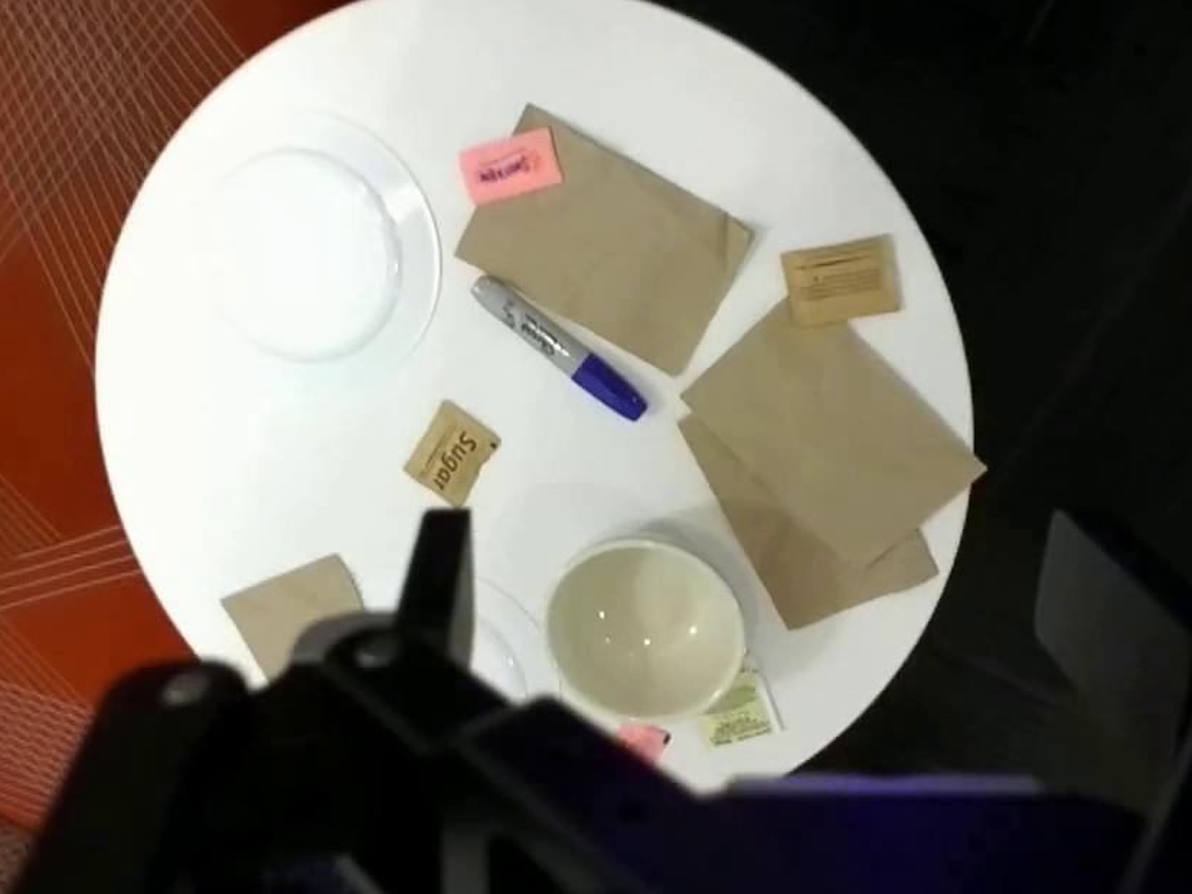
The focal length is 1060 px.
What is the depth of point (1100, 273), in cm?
134.8
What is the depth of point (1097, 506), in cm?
144.4
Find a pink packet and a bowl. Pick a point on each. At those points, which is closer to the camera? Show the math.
Pink packet: pixel (512, 167), depth ≈ 65.7 cm
Bowl: pixel (646, 629), depth ≈ 73.4 cm
Compare the depths: 65.7 < 73.4
Answer: pink packet
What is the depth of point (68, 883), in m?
0.082
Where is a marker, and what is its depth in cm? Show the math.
Position in the image: (577, 362)
Opposite edges: (477, 280), (642, 415)
Span in pixels = √((642 − 477)² + (415 − 280)²) = 213 px
Actual span ≈ 13.7 cm
Distance = focal length × actual span ÷ span in pixels = 1060 × 13.7 ÷ 213 = 68.2 cm
